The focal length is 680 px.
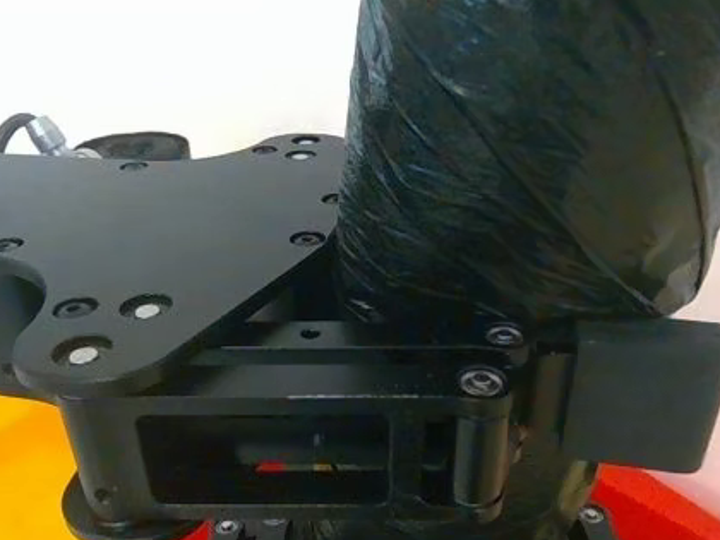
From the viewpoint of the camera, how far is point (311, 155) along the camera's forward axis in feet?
0.438

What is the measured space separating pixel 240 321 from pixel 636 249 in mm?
52

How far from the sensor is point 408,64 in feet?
0.250

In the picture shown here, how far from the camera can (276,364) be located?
8.3 cm

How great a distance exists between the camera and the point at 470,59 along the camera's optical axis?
72mm

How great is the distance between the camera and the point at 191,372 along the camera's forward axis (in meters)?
0.082

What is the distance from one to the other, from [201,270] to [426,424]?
3.9 centimetres

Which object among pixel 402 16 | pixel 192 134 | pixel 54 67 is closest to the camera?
pixel 402 16

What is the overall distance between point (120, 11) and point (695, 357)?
1.234 feet

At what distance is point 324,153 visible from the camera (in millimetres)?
134

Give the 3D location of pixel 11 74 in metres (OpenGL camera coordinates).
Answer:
(-0.259, 0.144, -0.512)

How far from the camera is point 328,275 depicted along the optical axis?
0.362 ft

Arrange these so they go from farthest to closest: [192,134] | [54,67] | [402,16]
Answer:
[54,67]
[192,134]
[402,16]

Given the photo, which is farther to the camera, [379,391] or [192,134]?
[192,134]

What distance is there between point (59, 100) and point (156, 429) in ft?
1.495

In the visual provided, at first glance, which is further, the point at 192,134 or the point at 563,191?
the point at 192,134

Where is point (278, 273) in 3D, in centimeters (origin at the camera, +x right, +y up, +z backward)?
(-1.2, -0.1, -10.2)

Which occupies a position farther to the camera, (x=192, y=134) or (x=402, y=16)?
(x=192, y=134)

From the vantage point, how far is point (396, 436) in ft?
0.257

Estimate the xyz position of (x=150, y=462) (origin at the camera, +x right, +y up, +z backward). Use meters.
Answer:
(-0.027, -0.024, -0.084)

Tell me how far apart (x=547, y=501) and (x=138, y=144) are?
269 millimetres

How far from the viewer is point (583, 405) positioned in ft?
0.283
